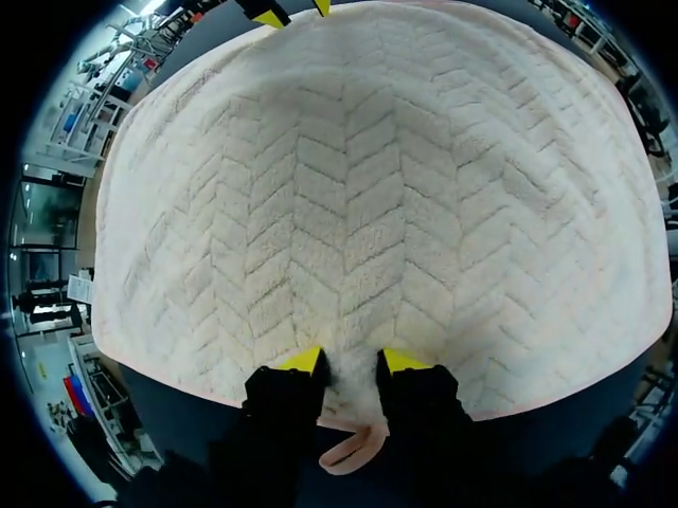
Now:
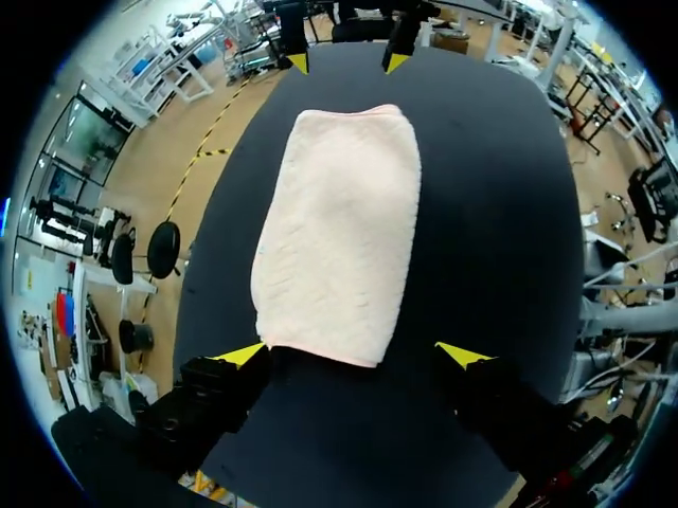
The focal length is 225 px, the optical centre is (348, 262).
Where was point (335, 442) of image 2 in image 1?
out of view
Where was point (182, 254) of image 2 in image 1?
hidden
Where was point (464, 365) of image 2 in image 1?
on the gripper
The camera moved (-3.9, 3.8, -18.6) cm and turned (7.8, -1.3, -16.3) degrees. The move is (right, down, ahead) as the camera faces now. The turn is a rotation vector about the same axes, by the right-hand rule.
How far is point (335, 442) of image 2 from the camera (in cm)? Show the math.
In image 1: out of view, so can't triangulate
Depth ≈ 23.0 cm
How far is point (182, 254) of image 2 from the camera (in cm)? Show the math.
In image 1: hidden, so can't triangulate
Depth ≈ 107.6 cm
